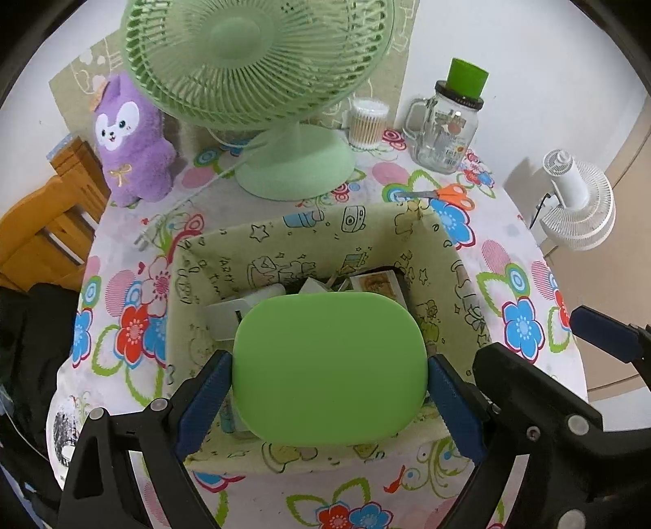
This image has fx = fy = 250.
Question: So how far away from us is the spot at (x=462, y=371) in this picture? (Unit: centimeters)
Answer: 15.0 centimeters or so.

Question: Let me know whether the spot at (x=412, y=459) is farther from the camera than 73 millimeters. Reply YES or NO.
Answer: YES

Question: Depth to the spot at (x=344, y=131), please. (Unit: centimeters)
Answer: 37.7 centimeters or so.

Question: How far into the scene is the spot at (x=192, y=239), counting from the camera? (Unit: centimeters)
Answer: It's 15.6 centimeters away.

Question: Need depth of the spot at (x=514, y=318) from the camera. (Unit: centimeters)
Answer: The spot at (x=514, y=318) sits about 24.0 centimeters away.

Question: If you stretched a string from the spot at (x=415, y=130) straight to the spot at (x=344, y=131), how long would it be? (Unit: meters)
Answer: ~0.124 meters

